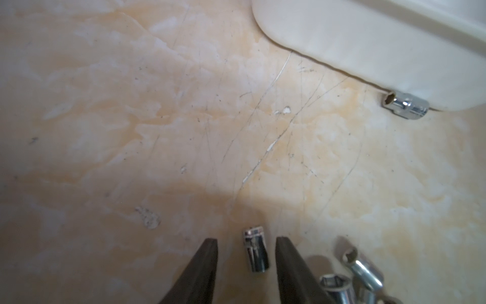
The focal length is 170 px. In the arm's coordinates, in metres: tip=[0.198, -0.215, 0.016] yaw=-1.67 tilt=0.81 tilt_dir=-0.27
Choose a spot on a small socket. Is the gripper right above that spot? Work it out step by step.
Small socket: at (256, 252)
Going straight down, the gripper lands at: (243, 244)
Gap right in the image ~ 0.007 m
Gap up in the image ~ -0.003 m
Image right, in the arm's axes = (cos(yaw), sin(yaw)) = (cos(-1.67), sin(-1.67)) = (-0.099, -0.995)
Image up, in the arm's axes = (-sin(yaw), cos(yaw)) = (0.995, -0.099)
Move = gap right * image right + gap up * image up = 0.007 * (-0.099, -0.995) + (-0.003) * (0.995, -0.099) = (-0.004, -0.007) m
Goal = tip + move = (0.198, -0.215) + (-0.004, -0.007) = (0.194, -0.222) m
Length of the move = sqrt((-0.004)**2 + (-0.007)**2) = 0.008 m
Lined up (within 0.02 m)? 0.008 < 0.02, so yes
